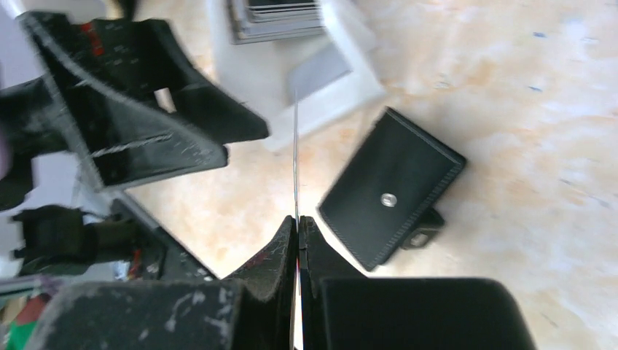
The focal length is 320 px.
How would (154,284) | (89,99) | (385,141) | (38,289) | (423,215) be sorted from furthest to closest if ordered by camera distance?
(38,289)
(385,141)
(423,215)
(89,99)
(154,284)

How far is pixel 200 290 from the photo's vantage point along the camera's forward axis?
33mm

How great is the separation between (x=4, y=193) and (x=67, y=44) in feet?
0.55

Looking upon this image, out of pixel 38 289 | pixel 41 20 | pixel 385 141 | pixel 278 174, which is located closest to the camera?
pixel 41 20

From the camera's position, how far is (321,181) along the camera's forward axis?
29.5cm

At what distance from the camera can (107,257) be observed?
45.7 cm

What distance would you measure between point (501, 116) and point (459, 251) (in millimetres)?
96

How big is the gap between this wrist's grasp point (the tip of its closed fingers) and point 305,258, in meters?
0.06

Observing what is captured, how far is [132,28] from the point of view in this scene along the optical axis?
222 mm

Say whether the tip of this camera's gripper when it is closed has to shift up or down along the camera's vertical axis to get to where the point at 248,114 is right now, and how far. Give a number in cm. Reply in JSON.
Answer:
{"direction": "up", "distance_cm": 6.7}

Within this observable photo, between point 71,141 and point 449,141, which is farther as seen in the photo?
point 449,141

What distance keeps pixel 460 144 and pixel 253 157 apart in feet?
0.71

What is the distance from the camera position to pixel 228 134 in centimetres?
24.1

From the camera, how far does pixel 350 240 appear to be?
9.66 inches

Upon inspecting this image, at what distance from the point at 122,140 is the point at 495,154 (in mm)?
237

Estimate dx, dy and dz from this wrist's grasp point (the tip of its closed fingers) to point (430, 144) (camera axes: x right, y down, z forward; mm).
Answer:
(86, -43, 65)

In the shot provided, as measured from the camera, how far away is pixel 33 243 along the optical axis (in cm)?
37.9

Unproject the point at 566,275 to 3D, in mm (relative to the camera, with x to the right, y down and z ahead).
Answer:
(152, 58, 184)

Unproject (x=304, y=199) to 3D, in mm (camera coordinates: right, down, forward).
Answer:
(-5, 22, 307)

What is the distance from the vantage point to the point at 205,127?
9.58 inches

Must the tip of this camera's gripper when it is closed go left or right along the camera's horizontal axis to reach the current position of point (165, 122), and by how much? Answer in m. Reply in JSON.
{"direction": "left", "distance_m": 0.076}

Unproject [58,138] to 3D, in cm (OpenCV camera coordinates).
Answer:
(-18.0, -2.7, 22.3)

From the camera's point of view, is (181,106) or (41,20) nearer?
(41,20)

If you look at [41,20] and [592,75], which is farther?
[592,75]

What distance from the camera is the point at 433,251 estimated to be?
0.756 ft

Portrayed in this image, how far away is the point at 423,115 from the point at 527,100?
66 millimetres

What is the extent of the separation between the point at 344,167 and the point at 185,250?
279mm
